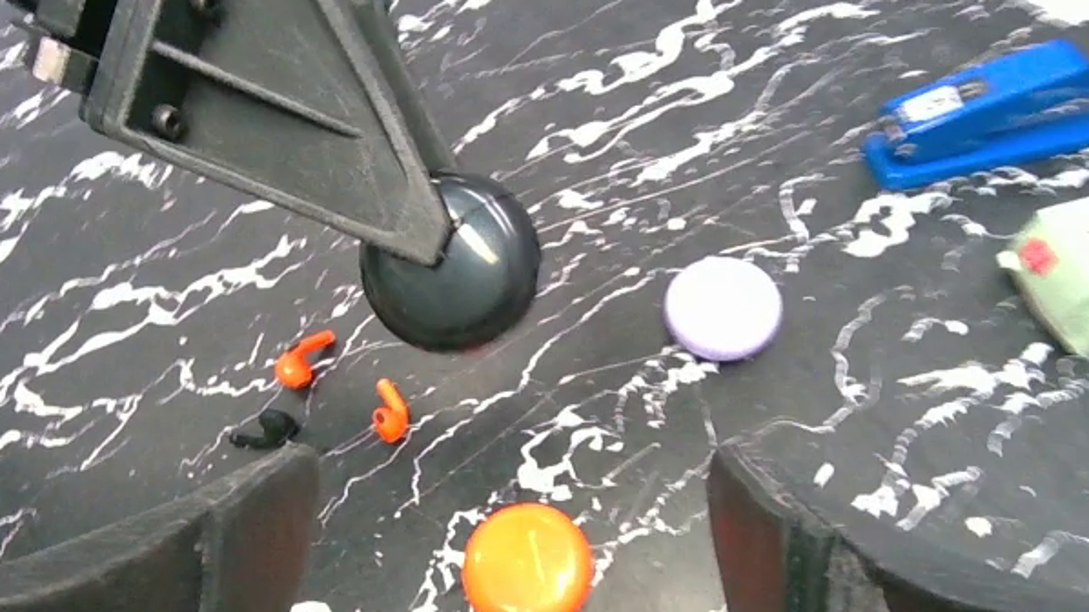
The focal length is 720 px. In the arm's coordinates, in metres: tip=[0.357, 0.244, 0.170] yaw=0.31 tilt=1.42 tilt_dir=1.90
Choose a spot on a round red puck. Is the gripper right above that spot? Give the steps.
Round red puck: at (529, 567)
Spot straight below the gripper: (566, 606)
Offset right in the image ≈ -0.013 m
Offset up in the image ≈ 0.014 m
Image right, in the arm's axes = (cos(yaw), sin(yaw)) = (cos(0.31), sin(0.31)) = (0.952, 0.305)
Image up, in the arm's axes = (-sin(yaw), cos(yaw)) = (-0.305, 0.952)
Move = offset right × image right + offset up × image up = -0.013 × (0.952, 0.305) + 0.014 × (-0.305, 0.952) = (-0.017, 0.009) m
Target = tip + move = (0.357, 0.244) + (-0.017, 0.009) = (0.340, 0.253) m
Distance to move = √((-0.017)² + 0.009²) = 0.019 m
Lined up (within 0.02 m)? 0.019 < 0.02, so yes
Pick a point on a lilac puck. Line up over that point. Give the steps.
Lilac puck: at (725, 310)
Spot straight below the gripper: (566, 606)
Offset right in the image ≈ 0.072 m
Offset up in the image ≈ 0.121 m
Image right, in the arm's axes = (cos(yaw), sin(yaw)) = (cos(0.31), sin(0.31)) = (0.952, 0.305)
Image up, in the arm's axes = (-sin(yaw), cos(yaw)) = (-0.305, 0.952)
Move = offset right × image right + offset up × image up = 0.072 × (0.952, 0.305) + 0.121 × (-0.305, 0.952) = (0.032, 0.137) m
Target = tip + move = (0.357, 0.244) + (0.032, 0.137) = (0.389, 0.381) m
Distance to move = √(0.032² + 0.137²) = 0.141 m
Lined up to begin with (within 0.02 m)? 0.141 ≥ 0.02, so no
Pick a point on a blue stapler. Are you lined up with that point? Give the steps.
Blue stapler: at (989, 112)
Spot straight below the gripper: (566, 606)
Offset right in the image ≈ 0.203 m
Offset up in the image ≈ 0.208 m
Image right, in the arm's axes = (cos(yaw), sin(yaw)) = (cos(0.31), sin(0.31)) = (0.952, 0.305)
Image up, in the arm's axes = (-sin(yaw), cos(yaw)) = (-0.305, 0.952)
Move = offset right × image right + offset up × image up = 0.203 × (0.952, 0.305) + 0.208 × (-0.305, 0.952) = (0.130, 0.260) m
Target = tip + move = (0.357, 0.244) + (0.130, 0.260) = (0.487, 0.504) m
Distance to move = √(0.130² + 0.260²) = 0.291 m
Lined up (within 0.02 m)? 0.291 ≥ 0.02, so no
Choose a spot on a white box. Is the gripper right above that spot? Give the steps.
White box: at (1080, 268)
Spot straight below the gripper: (566, 606)
Offset right in the image ≈ 0.211 m
Offset up in the image ≈ 0.117 m
Image right, in the arm's axes = (cos(yaw), sin(yaw)) = (cos(0.31), sin(0.31)) = (0.952, 0.305)
Image up, in the arm's axes = (-sin(yaw), cos(yaw)) = (-0.305, 0.952)
Move = offset right × image right + offset up × image up = 0.211 × (0.952, 0.305) + 0.117 × (-0.305, 0.952) = (0.165, 0.176) m
Target = tip + move = (0.357, 0.244) + (0.165, 0.176) = (0.522, 0.420) m
Distance to move = √(0.165² + 0.176²) = 0.241 m
Lined up (within 0.02 m)? 0.241 ≥ 0.02, so no
